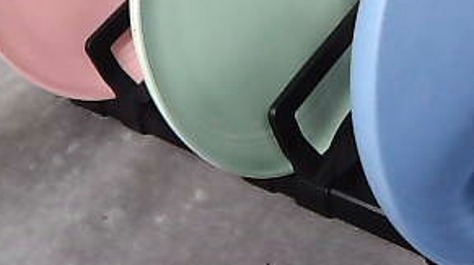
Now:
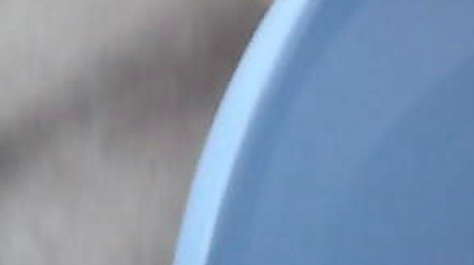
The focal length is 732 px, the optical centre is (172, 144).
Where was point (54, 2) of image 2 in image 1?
out of view
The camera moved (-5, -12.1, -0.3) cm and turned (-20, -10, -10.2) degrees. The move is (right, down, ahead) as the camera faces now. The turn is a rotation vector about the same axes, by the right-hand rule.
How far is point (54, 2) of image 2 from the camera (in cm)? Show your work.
In image 1: out of view, so can't triangulate
Estimated depth ≈ 64.4 cm
